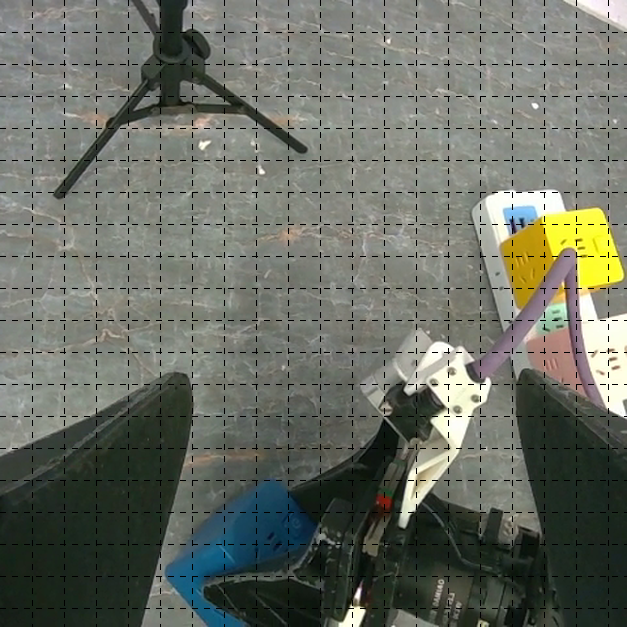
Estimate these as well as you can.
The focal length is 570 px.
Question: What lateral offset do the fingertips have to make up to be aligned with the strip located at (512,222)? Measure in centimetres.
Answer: right by 13.2 cm

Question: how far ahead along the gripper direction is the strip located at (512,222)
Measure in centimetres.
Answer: roughly 27.8 cm

